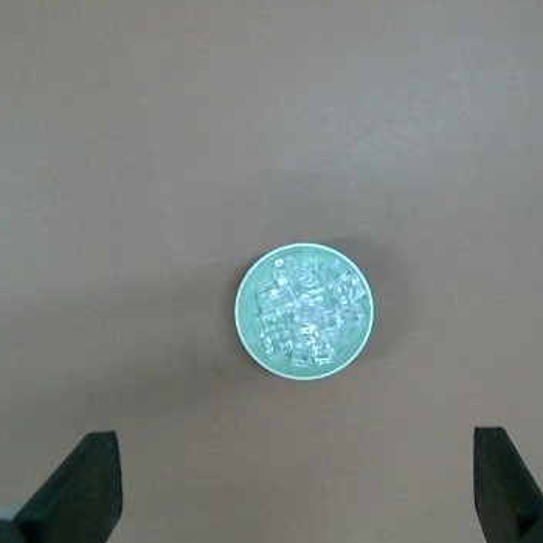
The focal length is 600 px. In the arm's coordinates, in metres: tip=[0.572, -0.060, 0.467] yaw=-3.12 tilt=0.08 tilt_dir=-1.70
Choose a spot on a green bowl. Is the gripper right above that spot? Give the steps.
Green bowl: at (245, 311)
Going straight down, the gripper lands at: (317, 262)
Error right in the image ≈ -0.072 m
Error up in the image ≈ -0.046 m
Image right, in the arm's axes = (cos(yaw), sin(yaw)) = (cos(-3.12), sin(-3.12)) = (-1.000, -0.022)
Image up, in the arm's axes = (-sin(yaw), cos(yaw)) = (0.022, -1.000)
Move = error right × image right + error up × image up = -0.072 × (-1.000, -0.022) + (-0.046) × (0.022, -1.000) = (0.071, 0.048) m
Goal = tip + move = (0.572, -0.060) + (0.071, 0.048) = (0.643, -0.012) m
Distance to move = √(0.071² + 0.048²) = 0.086 m
Lined up (within 0.02 m)? 0.086 ≥ 0.02, so no
